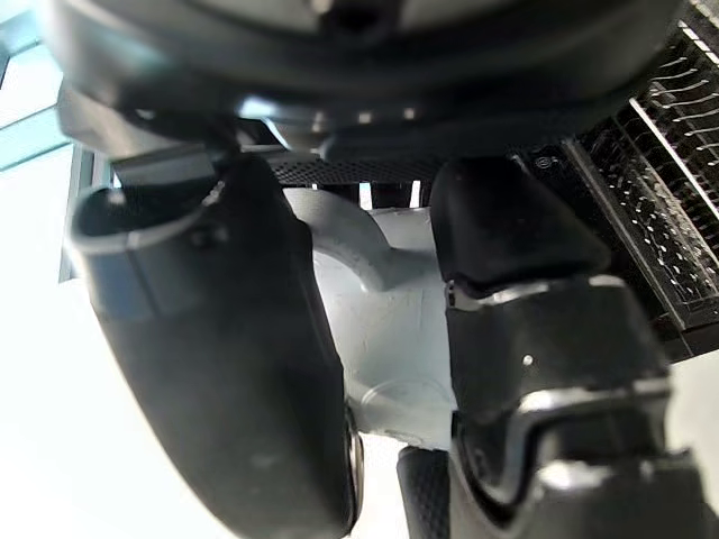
From pixel column 583, row 118 to the handle located at column 360, row 254 it is 5.3 cm.
The distance between the camera and the handle located at column 360, row 254 comes out to 8.7 cm.
The distance from the camera to pixel column 311, row 464 is 6.0 cm.
In camera coordinates, pixel column 528, row 373 has a depth of 4.2 cm.
Between pixel column 669, row 261 and pixel column 578, row 327, the one that comes first in depth is pixel column 578, row 327.
The camera depth at pixel column 608, row 432 is 3.8 cm.
The camera depth at pixel column 583, row 118 is 5.3 cm.
